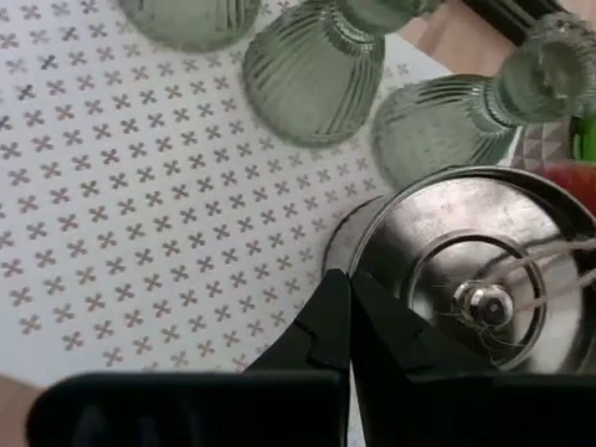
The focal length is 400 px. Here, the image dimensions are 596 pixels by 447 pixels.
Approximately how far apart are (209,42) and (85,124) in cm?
6.9

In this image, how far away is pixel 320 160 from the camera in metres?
0.20

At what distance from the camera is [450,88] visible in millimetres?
188

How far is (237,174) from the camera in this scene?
0.618ft

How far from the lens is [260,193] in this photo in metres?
0.19

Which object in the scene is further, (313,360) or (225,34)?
(225,34)

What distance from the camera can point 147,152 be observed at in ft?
0.58

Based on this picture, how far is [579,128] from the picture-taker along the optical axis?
0.29m

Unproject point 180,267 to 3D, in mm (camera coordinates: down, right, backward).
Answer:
(19, -50, -174)

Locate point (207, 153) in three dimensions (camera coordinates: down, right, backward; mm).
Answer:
(-32, -41, -186)

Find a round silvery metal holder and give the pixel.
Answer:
(494,279)

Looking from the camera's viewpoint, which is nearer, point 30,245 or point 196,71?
point 30,245

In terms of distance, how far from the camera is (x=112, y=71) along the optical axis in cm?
17.8

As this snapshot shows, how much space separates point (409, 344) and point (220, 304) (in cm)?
12.3

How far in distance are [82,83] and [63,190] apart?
4.7 cm

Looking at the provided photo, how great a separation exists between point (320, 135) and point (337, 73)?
3.2 centimetres

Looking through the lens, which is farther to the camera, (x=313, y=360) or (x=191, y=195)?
(x=191, y=195)

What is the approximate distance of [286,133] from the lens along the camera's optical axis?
0.639 ft
